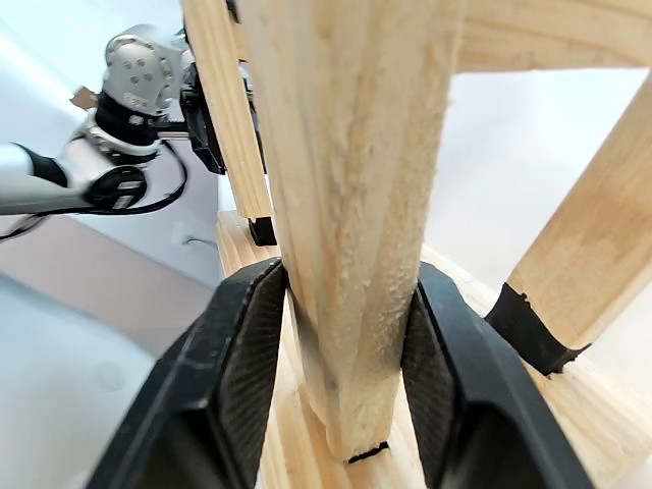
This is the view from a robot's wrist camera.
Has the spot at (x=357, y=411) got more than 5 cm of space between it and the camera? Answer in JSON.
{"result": true}

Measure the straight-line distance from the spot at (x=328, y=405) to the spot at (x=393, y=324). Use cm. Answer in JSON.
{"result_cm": 3.4}

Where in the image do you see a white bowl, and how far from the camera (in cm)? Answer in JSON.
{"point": null, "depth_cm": null}

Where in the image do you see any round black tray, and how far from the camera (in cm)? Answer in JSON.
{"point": null, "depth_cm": null}

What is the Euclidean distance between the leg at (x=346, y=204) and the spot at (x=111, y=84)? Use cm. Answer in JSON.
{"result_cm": 33.1}

